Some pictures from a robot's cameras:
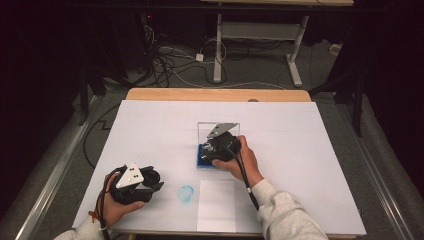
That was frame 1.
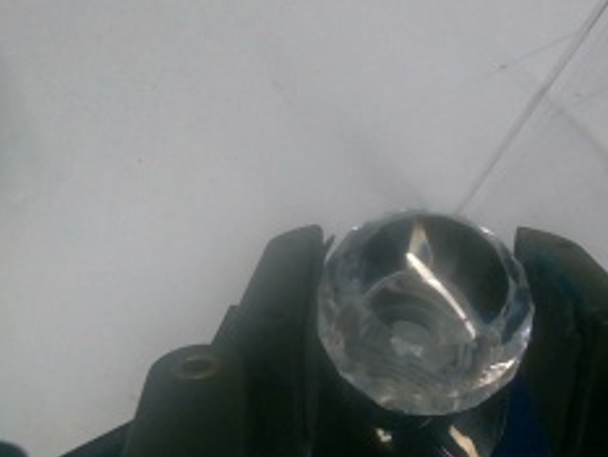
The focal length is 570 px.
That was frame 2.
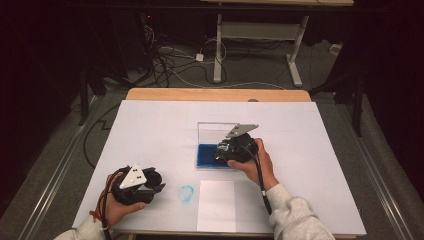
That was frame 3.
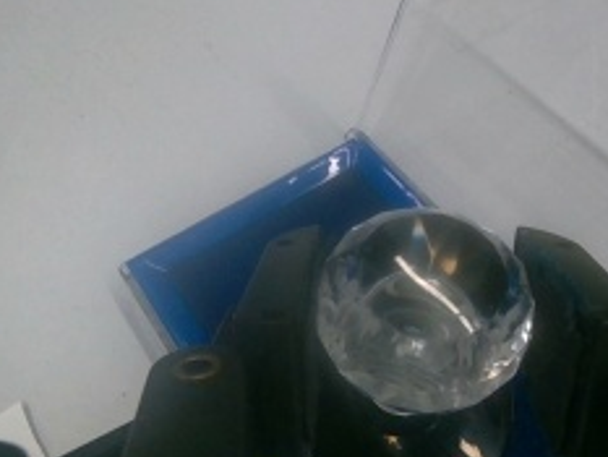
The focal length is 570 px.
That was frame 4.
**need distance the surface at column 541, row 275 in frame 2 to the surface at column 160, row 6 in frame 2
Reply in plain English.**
Somewhere around 20.5 cm.

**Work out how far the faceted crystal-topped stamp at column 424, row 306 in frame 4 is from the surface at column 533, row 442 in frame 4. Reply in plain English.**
About 5.7 cm, straight-line.

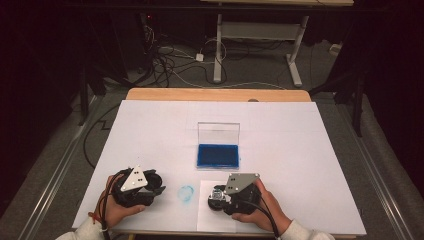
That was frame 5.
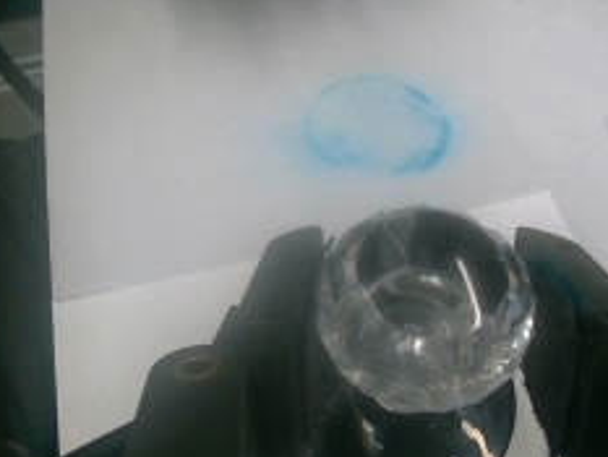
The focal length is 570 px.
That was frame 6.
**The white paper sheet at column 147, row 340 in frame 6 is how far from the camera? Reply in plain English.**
It's roughly 15.2 cm from the lens.

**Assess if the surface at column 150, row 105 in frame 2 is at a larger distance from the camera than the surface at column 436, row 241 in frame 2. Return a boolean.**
True

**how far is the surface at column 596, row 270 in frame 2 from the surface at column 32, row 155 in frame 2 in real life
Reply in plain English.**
Estimated: 18.4 cm.

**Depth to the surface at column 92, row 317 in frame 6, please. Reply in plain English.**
Around 15.7 cm.

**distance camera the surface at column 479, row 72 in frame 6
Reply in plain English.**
20.5 cm from the camera.

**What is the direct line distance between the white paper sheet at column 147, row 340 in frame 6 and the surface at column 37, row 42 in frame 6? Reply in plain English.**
Estimated: 116.3 cm.

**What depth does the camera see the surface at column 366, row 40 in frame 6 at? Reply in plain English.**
I'd estimate 21.7 cm.

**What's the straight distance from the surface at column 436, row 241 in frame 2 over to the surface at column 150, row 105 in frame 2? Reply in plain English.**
They're about 15.0 cm apart.

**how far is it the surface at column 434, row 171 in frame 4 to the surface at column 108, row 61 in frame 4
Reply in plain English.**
My estimate is 13.9 cm.

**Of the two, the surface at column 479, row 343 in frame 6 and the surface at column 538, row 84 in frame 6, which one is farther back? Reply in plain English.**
The surface at column 538, row 84 in frame 6.

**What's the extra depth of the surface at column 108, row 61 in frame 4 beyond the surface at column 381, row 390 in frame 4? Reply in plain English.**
Estimated 15.7 cm.

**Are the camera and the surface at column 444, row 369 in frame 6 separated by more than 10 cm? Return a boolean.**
False

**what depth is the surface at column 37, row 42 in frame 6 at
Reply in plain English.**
About 115.3 cm.

